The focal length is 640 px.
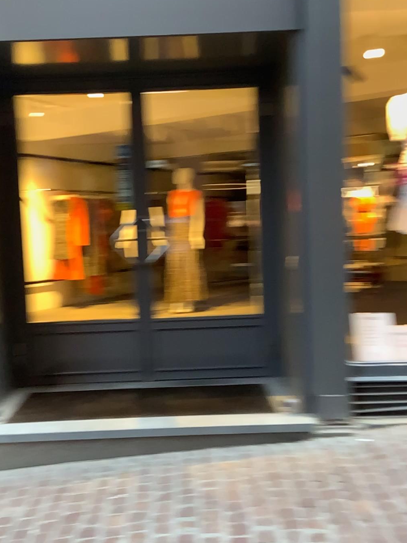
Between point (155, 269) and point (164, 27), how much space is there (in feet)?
5.72

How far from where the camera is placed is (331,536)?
102 inches

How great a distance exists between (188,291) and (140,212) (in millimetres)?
679

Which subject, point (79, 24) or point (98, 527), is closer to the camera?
point (98, 527)

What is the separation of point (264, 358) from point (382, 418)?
118 centimetres

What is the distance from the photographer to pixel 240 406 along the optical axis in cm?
405

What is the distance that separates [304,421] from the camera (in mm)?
3765

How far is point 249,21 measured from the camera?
3.64 metres

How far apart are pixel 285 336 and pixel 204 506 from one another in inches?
77.8

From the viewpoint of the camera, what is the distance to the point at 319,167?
3674mm

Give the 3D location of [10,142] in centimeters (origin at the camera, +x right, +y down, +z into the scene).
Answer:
(-139, -93, 457)

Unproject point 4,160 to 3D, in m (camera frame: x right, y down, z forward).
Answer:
(-1.43, -0.79, 4.54)

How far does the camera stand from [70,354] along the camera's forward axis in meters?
4.69

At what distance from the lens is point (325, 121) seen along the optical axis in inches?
143

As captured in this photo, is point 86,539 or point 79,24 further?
point 79,24

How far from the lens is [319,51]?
362cm

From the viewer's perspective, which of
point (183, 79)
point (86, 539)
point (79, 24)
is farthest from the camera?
point (183, 79)

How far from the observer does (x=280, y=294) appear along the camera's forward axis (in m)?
4.73

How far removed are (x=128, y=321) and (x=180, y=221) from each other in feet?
2.70

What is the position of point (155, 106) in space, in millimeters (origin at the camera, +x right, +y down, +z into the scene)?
(-345, -1193, 4619)

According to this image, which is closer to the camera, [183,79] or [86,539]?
[86,539]

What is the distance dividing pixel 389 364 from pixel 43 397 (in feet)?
7.51

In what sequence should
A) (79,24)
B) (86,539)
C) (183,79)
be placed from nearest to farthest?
(86,539)
(79,24)
(183,79)
